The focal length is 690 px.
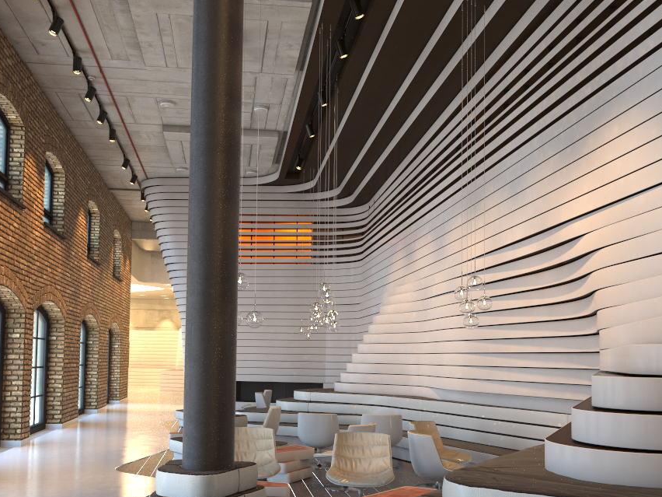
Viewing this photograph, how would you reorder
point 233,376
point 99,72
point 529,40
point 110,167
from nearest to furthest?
1. point 233,376
2. point 529,40
3. point 99,72
4. point 110,167

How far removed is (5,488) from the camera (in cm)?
729

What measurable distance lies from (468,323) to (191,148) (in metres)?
3.81

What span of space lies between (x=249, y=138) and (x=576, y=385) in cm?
877

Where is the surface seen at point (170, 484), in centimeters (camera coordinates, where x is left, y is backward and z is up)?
(109, -449, -160)

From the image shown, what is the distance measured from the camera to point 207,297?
481cm

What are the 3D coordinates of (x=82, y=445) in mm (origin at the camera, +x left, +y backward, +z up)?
(4144, -10994, -3267)

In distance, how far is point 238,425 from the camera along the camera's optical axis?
9.02 metres

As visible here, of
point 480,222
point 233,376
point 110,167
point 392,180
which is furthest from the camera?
point 110,167

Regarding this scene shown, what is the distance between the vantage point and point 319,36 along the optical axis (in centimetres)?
982

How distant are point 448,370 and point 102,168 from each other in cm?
1087

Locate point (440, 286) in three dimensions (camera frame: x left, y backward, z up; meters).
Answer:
(-1.67, -10.58, -0.59)

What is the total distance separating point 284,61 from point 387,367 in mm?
5308

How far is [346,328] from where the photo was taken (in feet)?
55.9

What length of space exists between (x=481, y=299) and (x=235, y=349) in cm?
366

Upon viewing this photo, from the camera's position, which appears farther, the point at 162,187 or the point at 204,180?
the point at 162,187

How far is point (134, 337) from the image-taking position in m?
35.3

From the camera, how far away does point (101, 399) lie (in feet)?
58.7

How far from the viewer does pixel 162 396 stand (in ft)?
83.1

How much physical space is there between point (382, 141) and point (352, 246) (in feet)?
15.0

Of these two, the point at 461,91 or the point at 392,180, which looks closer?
the point at 461,91

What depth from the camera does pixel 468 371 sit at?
9.57 metres

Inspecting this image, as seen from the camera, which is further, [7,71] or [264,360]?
[264,360]
